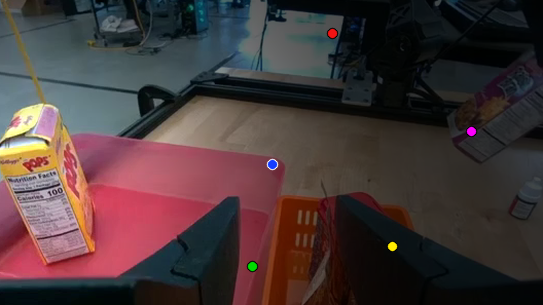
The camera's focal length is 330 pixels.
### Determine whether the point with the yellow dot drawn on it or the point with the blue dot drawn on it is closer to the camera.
the point with the yellow dot drawn on it

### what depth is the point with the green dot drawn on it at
around 30.3 cm

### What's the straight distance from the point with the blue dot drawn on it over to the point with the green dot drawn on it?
around 10.8 cm

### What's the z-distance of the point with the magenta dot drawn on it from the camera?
around 39.9 cm

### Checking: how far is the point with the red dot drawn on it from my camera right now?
around 453.4 cm

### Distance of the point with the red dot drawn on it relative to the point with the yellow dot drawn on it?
around 481.9 cm

